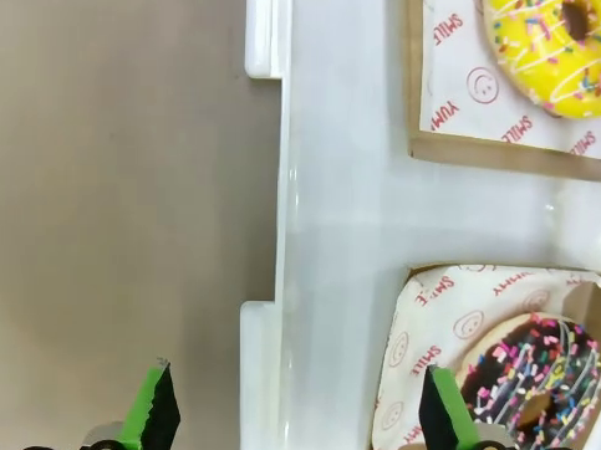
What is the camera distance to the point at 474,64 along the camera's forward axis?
0.198 m

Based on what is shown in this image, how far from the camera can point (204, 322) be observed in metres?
0.225

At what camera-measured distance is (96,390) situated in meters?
0.231

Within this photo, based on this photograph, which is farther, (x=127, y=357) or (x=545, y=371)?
(x=127, y=357)

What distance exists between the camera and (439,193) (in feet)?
0.690

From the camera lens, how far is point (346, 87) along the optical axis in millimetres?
198

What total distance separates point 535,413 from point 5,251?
1.000ft

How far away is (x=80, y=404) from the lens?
0.764ft

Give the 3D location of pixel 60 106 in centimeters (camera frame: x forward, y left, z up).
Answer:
(20.0, 11.9, 6.2)

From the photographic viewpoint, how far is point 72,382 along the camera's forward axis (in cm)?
23.0

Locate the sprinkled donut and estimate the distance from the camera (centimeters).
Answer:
[536, 384], 19.1 centimeters

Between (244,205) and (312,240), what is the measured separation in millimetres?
37

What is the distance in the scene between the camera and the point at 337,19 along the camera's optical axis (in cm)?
19.1

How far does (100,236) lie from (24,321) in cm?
7.5

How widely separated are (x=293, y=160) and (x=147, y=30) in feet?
0.313

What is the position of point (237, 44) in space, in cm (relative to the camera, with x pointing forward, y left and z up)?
(19.9, 2.9, 8.5)

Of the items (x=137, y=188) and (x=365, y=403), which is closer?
(x=137, y=188)

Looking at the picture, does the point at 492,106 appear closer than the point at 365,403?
Yes
